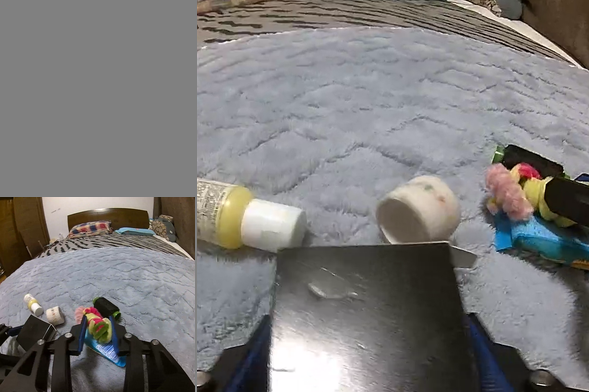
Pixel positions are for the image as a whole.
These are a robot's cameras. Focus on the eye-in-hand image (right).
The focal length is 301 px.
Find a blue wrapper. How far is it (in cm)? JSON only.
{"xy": [555, 249], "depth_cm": 13.4}
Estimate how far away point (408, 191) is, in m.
0.129
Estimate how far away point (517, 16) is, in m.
0.982
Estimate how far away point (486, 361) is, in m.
0.086
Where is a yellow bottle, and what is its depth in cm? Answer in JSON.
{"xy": [225, 213], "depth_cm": 12.6}
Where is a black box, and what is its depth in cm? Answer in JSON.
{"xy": [371, 337], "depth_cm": 9.7}
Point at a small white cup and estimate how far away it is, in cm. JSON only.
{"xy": [418, 215], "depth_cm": 12.4}
